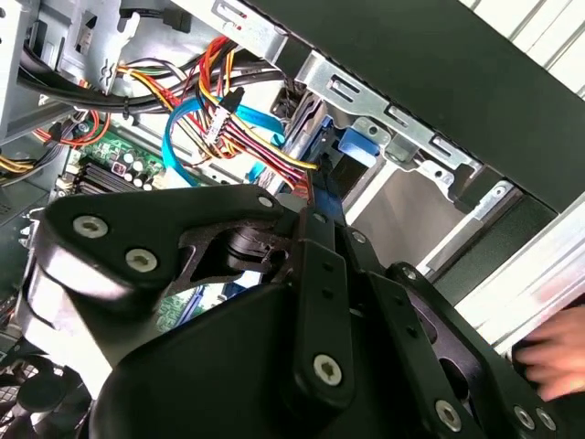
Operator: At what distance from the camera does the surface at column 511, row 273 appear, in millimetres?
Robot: Maybe 379 mm.
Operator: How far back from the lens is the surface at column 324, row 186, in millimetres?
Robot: I'd estimate 148 mm.
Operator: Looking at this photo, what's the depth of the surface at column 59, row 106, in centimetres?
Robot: It's 25.6 cm away.
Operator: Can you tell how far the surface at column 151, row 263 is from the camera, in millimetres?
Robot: Somewhere near 72 mm.
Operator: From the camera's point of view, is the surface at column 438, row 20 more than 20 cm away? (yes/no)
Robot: no
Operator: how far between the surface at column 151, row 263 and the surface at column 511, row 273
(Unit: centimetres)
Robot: 40.6 cm
